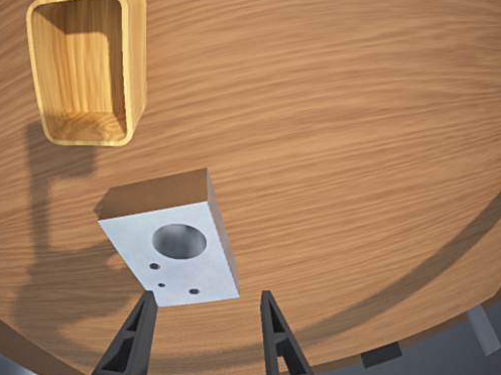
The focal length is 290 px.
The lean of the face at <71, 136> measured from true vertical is 2 deg.
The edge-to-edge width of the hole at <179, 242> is 3.2 cm.
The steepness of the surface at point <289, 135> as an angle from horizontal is 0 deg.
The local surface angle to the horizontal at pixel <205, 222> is 0 deg.
